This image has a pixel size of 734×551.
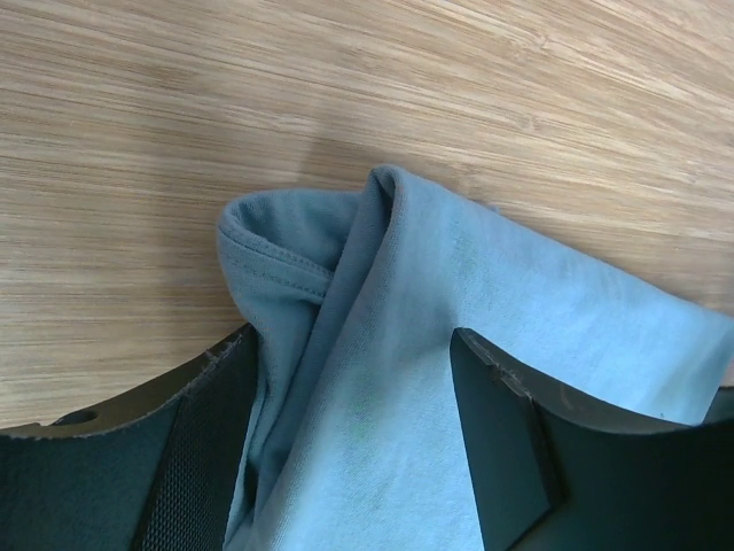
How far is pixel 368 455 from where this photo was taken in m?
0.150

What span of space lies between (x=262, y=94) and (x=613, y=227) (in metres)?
0.174

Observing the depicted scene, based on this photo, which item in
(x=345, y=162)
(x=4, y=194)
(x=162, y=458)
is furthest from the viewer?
(x=345, y=162)

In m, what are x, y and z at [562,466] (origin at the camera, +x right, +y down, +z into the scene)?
(0.030, 0.029, 0.068)

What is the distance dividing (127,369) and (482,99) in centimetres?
14.9

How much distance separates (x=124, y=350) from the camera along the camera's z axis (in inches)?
5.29

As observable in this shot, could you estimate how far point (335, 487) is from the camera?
0.475ft

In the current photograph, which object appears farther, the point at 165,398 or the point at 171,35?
the point at 171,35

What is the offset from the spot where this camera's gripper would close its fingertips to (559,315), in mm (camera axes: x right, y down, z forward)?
(79, -4, 28)

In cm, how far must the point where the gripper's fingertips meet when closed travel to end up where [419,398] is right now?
3.1

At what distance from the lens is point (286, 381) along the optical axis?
0.450 feet

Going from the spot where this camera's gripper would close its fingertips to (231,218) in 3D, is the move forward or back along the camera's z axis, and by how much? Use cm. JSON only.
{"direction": "back", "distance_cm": 2.3}

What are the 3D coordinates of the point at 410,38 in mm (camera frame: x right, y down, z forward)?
(13, -77, 143)

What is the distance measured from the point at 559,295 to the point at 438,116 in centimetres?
8.2

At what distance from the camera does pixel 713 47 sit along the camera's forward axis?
0.685 ft

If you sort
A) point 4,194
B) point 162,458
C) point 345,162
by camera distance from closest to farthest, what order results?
1. point 162,458
2. point 4,194
3. point 345,162

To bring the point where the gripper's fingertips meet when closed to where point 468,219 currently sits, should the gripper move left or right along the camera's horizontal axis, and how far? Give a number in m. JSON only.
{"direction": "right", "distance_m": 0.036}

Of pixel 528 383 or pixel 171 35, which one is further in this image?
pixel 171 35

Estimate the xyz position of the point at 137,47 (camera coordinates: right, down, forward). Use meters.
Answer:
(-0.059, -0.058, 0.113)

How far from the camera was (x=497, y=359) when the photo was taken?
110mm

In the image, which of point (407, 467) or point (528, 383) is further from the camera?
point (407, 467)

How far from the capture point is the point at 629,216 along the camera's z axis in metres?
0.219

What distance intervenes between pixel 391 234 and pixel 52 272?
3.67 inches

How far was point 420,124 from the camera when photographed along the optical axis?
15.4cm

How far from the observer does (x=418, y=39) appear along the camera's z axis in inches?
5.70

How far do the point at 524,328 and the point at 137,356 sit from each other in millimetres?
134

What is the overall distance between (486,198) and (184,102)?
0.112 meters
